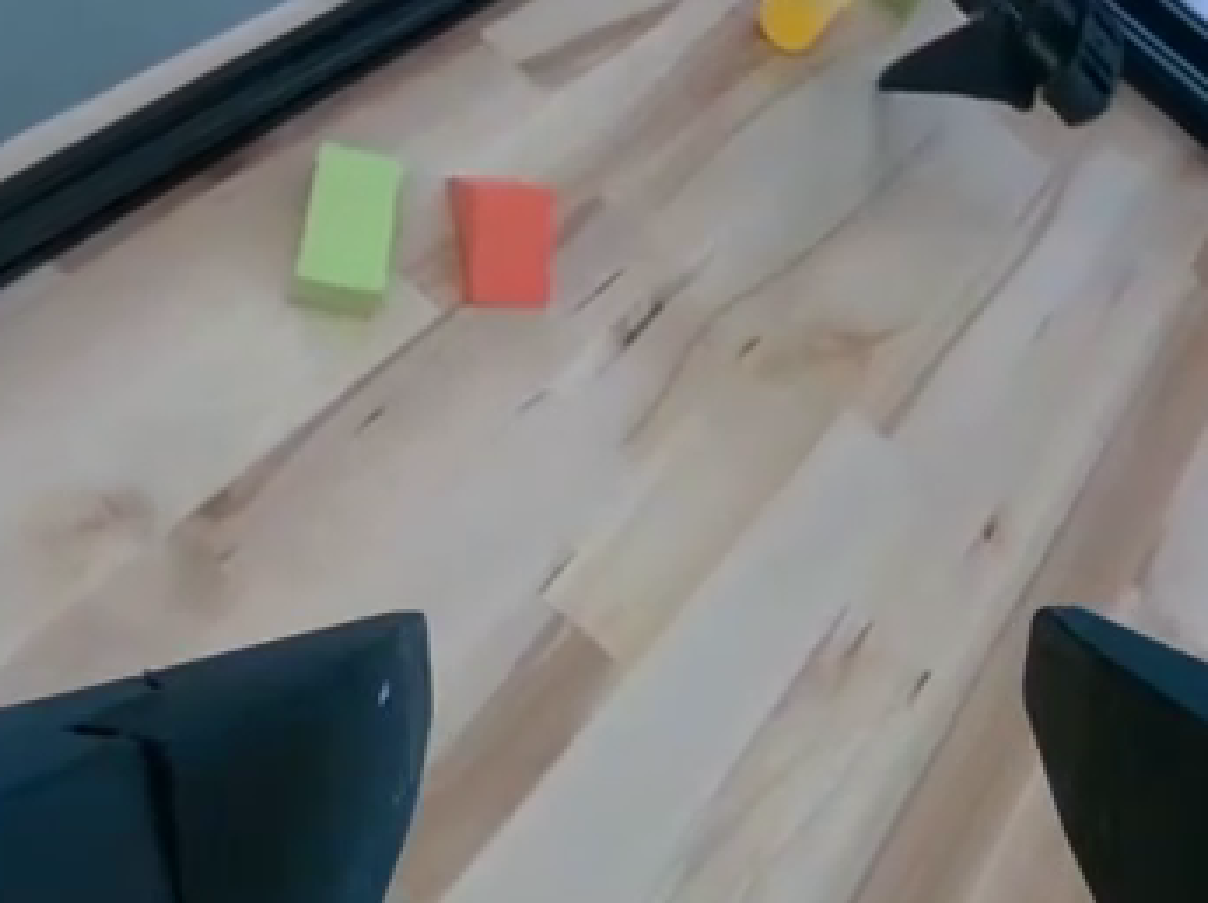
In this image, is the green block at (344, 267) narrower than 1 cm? Nope
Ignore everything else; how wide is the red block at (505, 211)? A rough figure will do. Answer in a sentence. That'd be about 3 cm.
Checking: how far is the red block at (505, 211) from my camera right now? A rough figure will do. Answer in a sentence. It's about 42 cm away.
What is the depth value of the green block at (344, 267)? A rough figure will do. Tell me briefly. About 38 cm from the camera.
